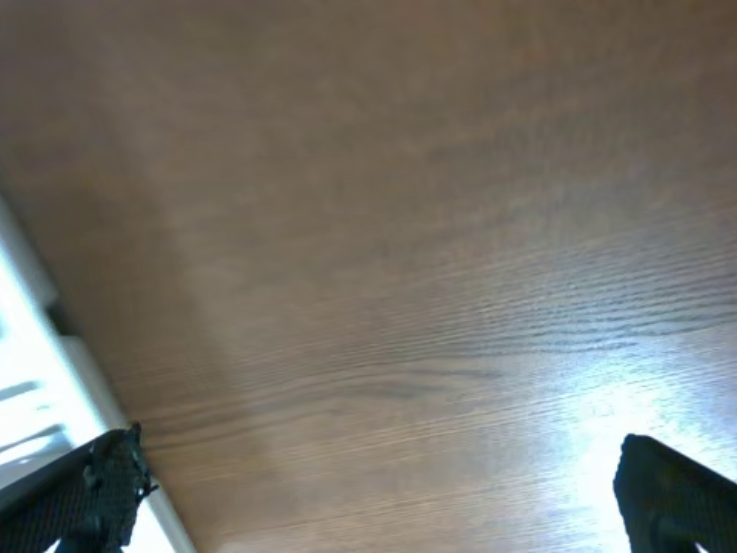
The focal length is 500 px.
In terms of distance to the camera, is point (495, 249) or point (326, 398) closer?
point (495, 249)

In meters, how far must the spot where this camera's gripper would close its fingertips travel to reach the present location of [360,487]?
0.245

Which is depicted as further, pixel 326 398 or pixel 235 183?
pixel 326 398

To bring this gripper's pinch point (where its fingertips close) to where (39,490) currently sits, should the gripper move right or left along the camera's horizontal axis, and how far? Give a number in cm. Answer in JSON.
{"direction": "left", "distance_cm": 4.7}

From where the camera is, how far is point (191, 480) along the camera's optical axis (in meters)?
0.328

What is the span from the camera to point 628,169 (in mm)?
252

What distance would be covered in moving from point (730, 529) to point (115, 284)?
30.5 cm

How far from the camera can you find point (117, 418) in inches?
12.48

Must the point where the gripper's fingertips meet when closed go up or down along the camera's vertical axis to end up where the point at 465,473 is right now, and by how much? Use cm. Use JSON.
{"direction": "down", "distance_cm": 8.8}

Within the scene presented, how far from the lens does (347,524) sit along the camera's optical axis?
32.7cm

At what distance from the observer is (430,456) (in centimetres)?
30.8

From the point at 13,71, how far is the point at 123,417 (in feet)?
0.688

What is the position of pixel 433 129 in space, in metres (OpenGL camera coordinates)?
(0.034, 0.075, -0.255)

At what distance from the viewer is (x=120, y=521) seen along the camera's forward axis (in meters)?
0.088

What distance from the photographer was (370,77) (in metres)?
0.252

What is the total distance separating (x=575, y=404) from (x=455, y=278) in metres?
0.105

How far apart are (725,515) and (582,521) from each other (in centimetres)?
28.8

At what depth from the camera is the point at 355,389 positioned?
300 millimetres

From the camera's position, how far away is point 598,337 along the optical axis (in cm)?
27.7

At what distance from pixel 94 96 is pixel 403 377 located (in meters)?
0.231

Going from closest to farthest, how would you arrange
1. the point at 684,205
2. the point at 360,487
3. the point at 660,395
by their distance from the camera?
the point at 684,205, the point at 660,395, the point at 360,487

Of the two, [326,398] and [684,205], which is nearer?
[684,205]

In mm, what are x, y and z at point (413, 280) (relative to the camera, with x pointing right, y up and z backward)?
(25, -2, -278)

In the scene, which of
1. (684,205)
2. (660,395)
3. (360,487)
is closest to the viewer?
(684,205)

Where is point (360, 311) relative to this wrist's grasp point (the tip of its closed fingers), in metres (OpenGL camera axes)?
(-0.006, 0.015, -0.191)

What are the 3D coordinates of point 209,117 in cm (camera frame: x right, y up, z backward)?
(-8.4, 8.4, -26.4)

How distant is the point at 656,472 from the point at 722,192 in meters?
0.229
